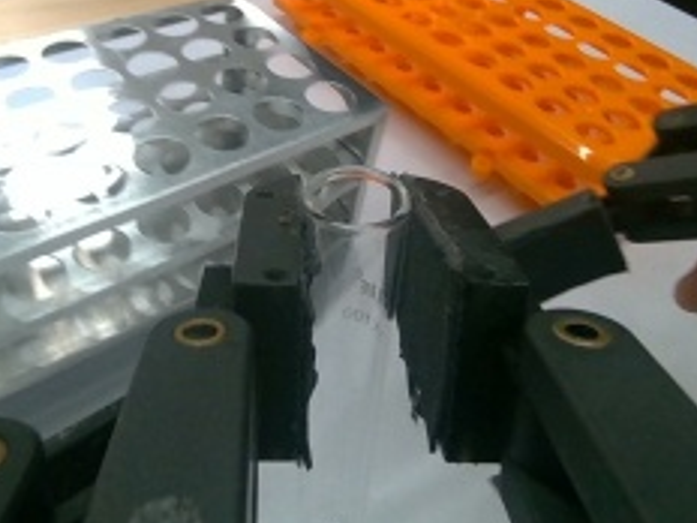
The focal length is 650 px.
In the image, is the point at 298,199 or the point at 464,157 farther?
the point at 464,157

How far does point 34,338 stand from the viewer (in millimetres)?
205

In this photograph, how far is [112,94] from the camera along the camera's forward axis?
21.7 centimetres

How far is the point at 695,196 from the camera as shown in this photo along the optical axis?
0.158 meters

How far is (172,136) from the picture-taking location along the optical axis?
0.680 ft

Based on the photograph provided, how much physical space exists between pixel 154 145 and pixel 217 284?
12.8cm

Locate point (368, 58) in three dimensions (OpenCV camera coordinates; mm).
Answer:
(10, -114, 363)

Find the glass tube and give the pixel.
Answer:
[353, 314]

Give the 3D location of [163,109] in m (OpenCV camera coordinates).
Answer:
(-0.063, -0.052, 0.216)

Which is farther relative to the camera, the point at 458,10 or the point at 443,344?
the point at 458,10

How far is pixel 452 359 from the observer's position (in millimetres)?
83

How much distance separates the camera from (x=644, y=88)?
0.329 meters

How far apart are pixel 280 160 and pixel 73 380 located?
0.107 meters

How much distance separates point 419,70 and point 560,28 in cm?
8.2

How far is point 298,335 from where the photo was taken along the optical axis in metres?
0.082

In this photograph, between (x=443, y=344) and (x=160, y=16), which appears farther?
(x=160, y=16)

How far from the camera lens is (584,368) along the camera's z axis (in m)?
0.070

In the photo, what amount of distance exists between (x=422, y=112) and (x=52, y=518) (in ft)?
1.029
